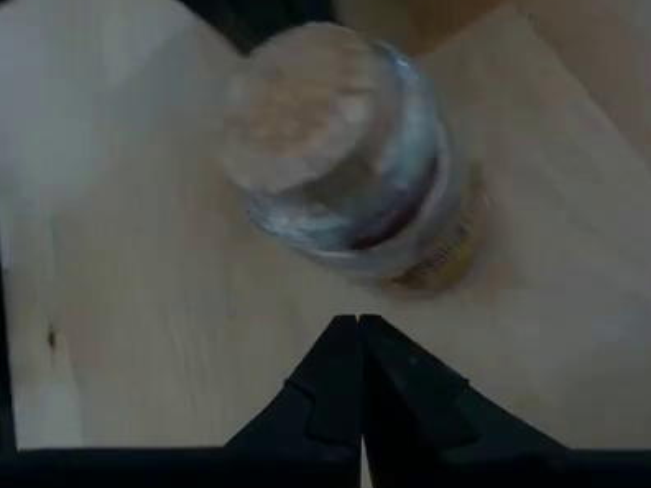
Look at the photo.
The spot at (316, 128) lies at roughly 0.081 meters from the camera.
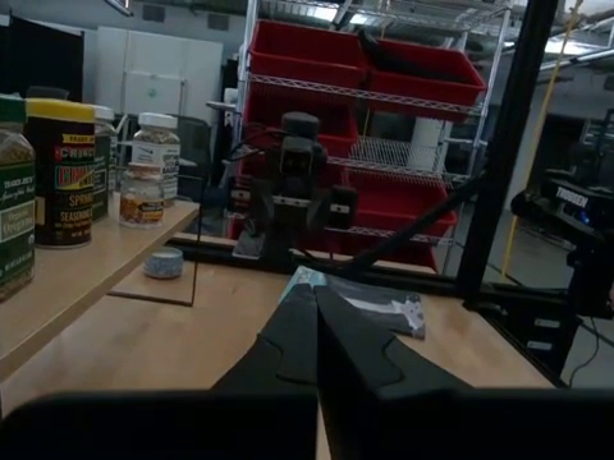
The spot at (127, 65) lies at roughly 3.421 meters from the camera.
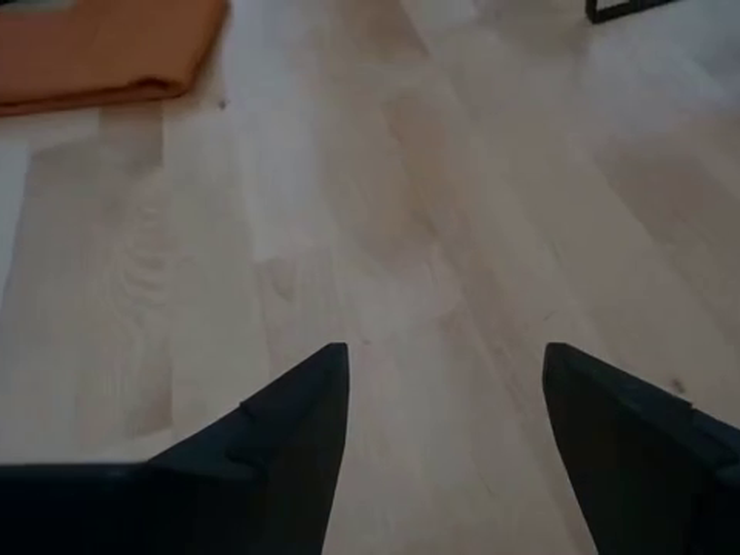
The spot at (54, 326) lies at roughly 0.250 meters from the camera.
